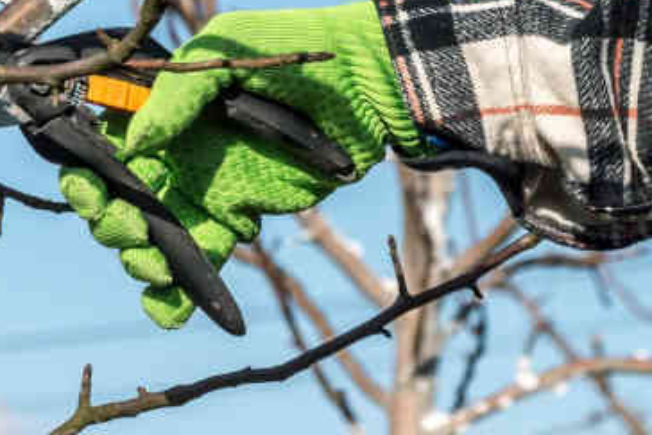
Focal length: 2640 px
width (the green gardening glove @ column 230, row 158) ... 9 centimeters.
the black shear handle @ column 153, row 210 length estimate ... 13 centimeters.
the pruning shears @ column 83, row 135 distance from the black shear handle @ column 153, row 210 ... 5 centimeters.
